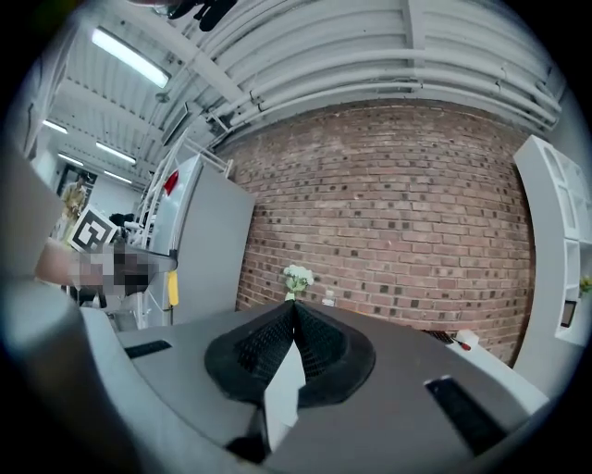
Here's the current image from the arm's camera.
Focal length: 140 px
* **the yellow handle at pixel <174, 289> distance to camera (cm):** 20.3
* **3D distance between the spot at pixel <205, 150> and the yellow handle at pixel <174, 289> (cm):** 145.2
* **the spot at pixel <205, 150> distance to camera (cm):** 110.6
* **the spot at pixel <210, 264> distance to camera (cm):** 76.3
* **camera depth of the spot at pixel <283, 123> (cm):** 126.7
* **further back: the spot at pixel <193, 208> or the spot at pixel <352, 190>:** spot at pixel <352, 190>
* **farther of the spot at pixel <246, 298> and the spot at pixel <379, 205>:** spot at pixel <246, 298>
